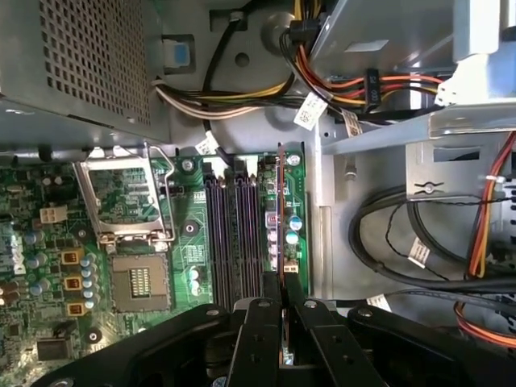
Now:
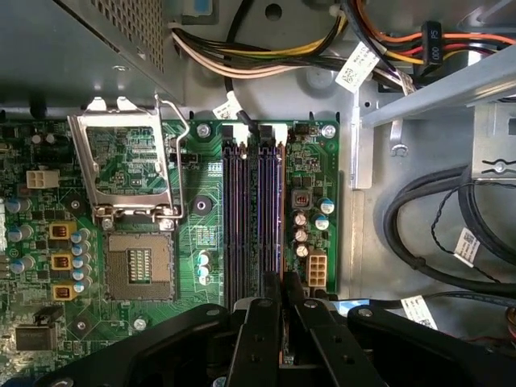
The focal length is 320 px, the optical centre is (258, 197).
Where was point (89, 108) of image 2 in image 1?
[90, 156]
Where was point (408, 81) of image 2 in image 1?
[353, 120]
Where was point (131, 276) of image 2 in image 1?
[133, 292]
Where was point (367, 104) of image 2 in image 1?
[326, 134]
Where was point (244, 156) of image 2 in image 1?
[223, 186]
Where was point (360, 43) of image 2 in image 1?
[311, 92]
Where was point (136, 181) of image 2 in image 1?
[133, 210]
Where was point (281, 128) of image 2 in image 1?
[253, 161]
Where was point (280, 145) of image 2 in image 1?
[253, 176]
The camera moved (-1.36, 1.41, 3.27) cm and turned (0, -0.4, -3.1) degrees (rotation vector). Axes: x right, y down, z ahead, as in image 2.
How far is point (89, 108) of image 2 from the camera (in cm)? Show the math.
In image 1: (90, 156)
Lens distortion: small
With the camera's turn undone = (90, 156) rotated by (0, 0.4, 3.1) degrees = (95, 147)
Disparity in y = 147 - 108 = 39 px
Pixels from centre = 147 - 197 = -50 px
Depth = (focal length * move down - pixels from centre * move ahead) / disparity = (320 * 1.41 - (-50) * 3.27) / 39 = (451.2 - (-163.5)) / 39 = 614.7 / 39 = 15.8 cm
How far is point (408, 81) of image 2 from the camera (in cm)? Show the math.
In image 1: (353, 120)
Lens distortion: small
With the camera's turn undone = (353, 120) rotated by (0, 0.4, 3.1) degrees = (359, 125)
Disparity in x = 359 - 408 = -49 px
Pixels from centre = 359 - 258 = 101 px
Depth = (focal length * move right - pixels from centre * move ahead) / disparity = (320 * (-1.36) - 101 * 3.27) / (-49) = (-435.2 - 330.27) / (-49) = -765.47 / (-49) = 15.6 cm
